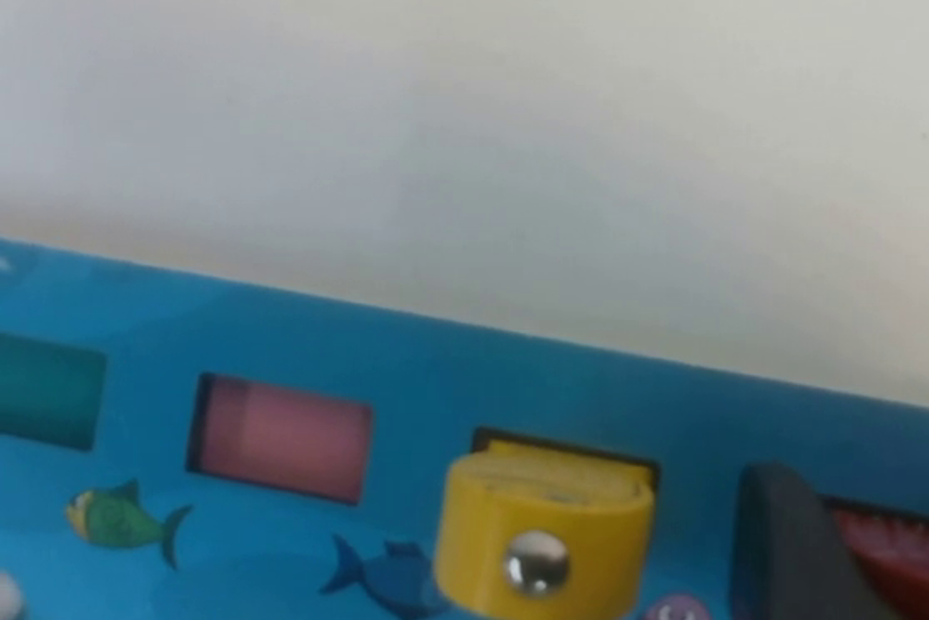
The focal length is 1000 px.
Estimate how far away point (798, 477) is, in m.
0.11
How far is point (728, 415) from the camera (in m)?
0.12
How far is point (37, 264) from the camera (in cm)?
12.9
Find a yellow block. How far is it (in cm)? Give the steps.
Location: (501, 495)
Edge pixels: (439, 525), (643, 557)
Size in the image = √((643 − 439)² + (557 − 525)²) = 206 px
True size ≈ 2.1 cm
Depth = focal length × true size ÷ size in the image = 1000 × 2.1 ÷ 206 = 10.2 cm
